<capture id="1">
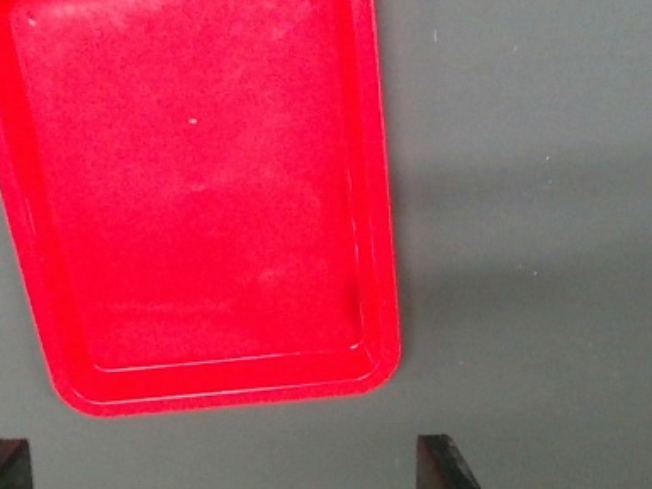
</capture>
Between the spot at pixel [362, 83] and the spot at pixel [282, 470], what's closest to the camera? The spot at pixel [362, 83]
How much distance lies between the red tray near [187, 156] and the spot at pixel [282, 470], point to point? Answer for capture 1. 276 millimeters
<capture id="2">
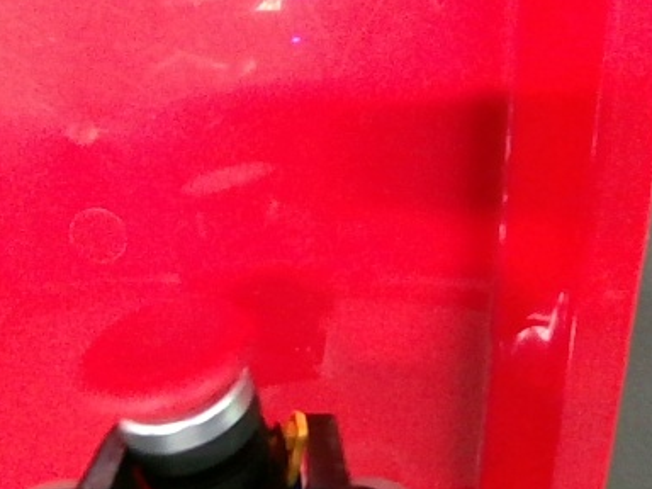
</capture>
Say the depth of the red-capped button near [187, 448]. 127 millimeters
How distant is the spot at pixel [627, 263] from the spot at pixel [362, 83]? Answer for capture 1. 242 millimeters
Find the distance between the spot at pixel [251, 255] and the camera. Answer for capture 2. 179 millimeters
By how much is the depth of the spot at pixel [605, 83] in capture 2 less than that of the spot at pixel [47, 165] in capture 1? 314 millimeters
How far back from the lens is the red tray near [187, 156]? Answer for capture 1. 459 millimeters
